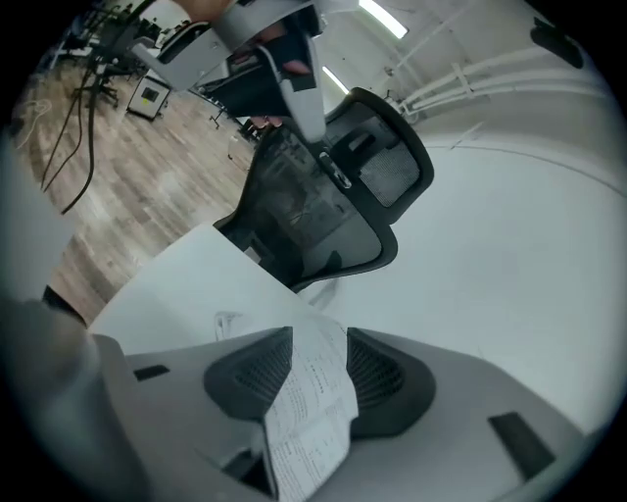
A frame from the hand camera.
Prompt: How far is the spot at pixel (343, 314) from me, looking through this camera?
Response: 639 mm.

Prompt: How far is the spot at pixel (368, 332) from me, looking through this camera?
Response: 93 mm.

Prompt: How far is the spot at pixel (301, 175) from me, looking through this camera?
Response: 356 mm.

